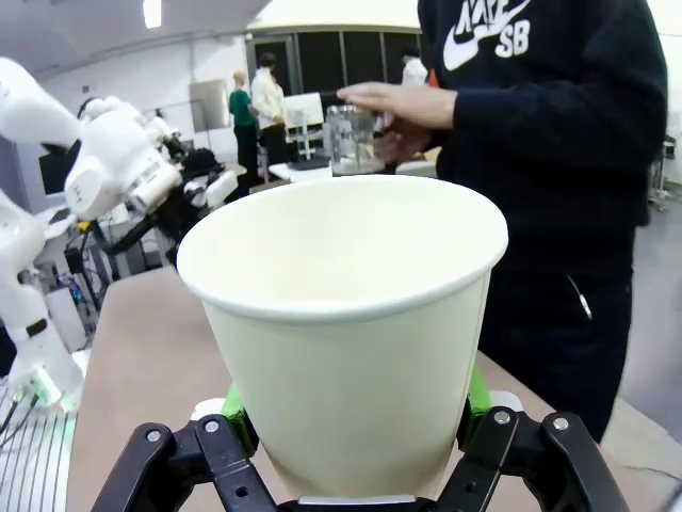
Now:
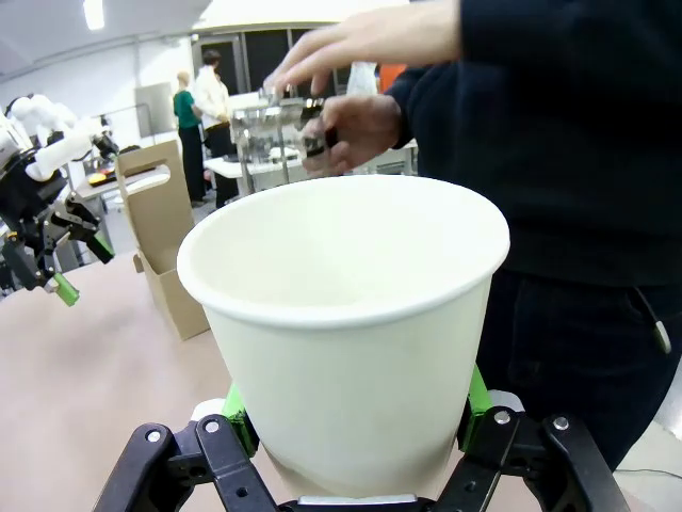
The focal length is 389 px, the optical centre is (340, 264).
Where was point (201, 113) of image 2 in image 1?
[258, 114]
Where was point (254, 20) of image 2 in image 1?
[307, 22]
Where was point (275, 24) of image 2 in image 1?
[327, 25]
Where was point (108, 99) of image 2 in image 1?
[163, 94]
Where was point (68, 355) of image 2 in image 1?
[197, 329]
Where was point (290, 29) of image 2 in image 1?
[342, 31]
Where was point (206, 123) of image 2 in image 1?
[262, 123]
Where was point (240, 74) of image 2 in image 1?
[293, 74]
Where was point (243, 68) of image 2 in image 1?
[296, 68]
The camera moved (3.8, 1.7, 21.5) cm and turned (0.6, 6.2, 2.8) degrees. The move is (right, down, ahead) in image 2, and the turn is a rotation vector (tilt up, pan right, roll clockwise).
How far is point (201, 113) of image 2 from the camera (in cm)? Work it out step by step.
Match in image 1: (258, 114)
Lens distortion: too large to triangulate
Depth: about 384.4 cm
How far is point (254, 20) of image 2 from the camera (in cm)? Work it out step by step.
Match in image 1: (307, 22)
Lens distortion: too large to triangulate
Depth: about 521.9 cm
